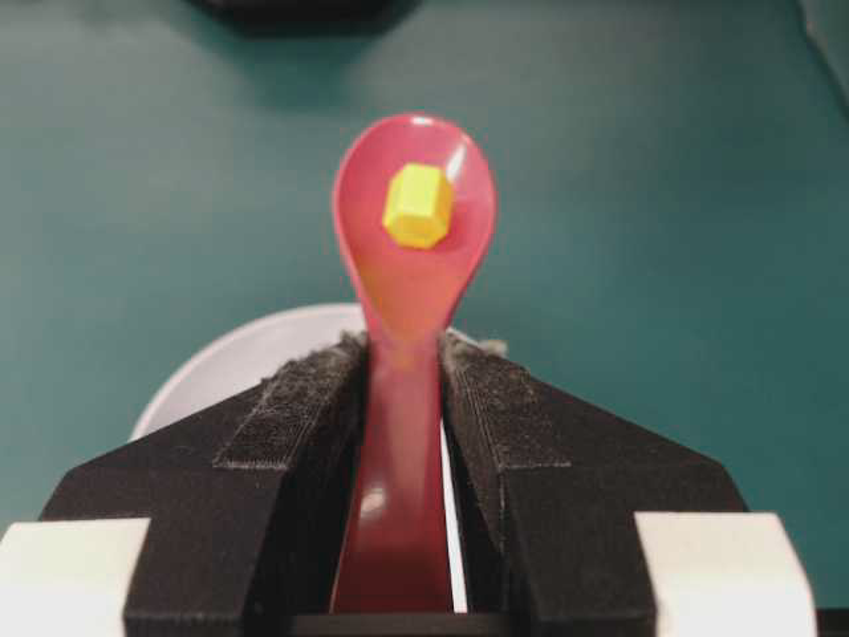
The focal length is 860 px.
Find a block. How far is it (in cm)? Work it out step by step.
Location: (417, 215)
Edges: (411, 247), (426, 166)
Apparent span = sqrt((426 - 411)^2 + (247 - 166)^2) = 82 px
Physical span ≈ 1.8 cm
Distance from the camera = focal length * physical span / apparent span = 860 * 1.8 / 82 = 18.9 cm
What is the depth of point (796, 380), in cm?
42.9
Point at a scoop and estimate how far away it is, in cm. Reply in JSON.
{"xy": [393, 560], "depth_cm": 12.1}
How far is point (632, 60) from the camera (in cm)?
59.1
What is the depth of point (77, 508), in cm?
7.9
